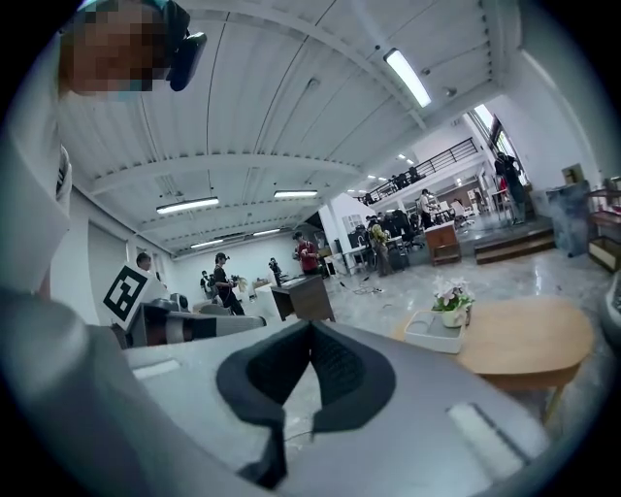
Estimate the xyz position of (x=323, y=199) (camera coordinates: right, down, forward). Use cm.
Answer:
(41.7, -163.9, 490.7)

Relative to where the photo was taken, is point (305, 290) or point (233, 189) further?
point (233, 189)

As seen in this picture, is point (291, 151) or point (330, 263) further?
point (330, 263)

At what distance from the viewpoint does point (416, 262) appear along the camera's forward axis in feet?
10.26

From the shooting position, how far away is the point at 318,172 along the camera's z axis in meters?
3.40

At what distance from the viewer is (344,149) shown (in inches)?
107.82

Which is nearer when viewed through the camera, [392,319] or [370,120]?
[392,319]

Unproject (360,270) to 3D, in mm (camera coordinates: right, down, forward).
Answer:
(1594, 763, 4605)

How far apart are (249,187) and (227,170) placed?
0.85m

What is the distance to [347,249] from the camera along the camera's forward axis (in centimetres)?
473.0

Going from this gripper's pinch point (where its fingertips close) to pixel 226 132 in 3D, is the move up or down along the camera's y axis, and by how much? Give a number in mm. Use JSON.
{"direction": "up", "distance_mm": 1593}

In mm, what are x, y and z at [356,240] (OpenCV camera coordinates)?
(1461, -217, 4629)

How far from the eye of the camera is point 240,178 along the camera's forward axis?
260.9 centimetres

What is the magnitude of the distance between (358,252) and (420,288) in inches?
100.94

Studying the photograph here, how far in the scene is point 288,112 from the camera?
153.6cm

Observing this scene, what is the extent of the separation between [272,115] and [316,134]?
2.919 ft

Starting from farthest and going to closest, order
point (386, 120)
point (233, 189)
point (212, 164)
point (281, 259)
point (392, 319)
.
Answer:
point (281, 259) → point (233, 189) → point (386, 120) → point (212, 164) → point (392, 319)

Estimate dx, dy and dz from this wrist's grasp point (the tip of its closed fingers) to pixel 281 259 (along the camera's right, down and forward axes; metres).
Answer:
(-1.013, 0.386, 4.860)

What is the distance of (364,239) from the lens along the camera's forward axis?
14.482 ft

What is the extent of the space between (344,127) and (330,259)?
12.126 feet

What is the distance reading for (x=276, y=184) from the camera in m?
3.38

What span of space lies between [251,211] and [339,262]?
3.20 metres

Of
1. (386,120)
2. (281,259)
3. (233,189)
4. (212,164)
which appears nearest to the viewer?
(212,164)

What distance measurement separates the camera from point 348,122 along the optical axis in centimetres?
199.7

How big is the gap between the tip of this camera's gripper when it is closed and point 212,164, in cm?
256.0

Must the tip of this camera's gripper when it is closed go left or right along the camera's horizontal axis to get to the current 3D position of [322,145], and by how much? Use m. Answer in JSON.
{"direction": "right", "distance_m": 0.218}

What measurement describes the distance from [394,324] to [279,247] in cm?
422.8
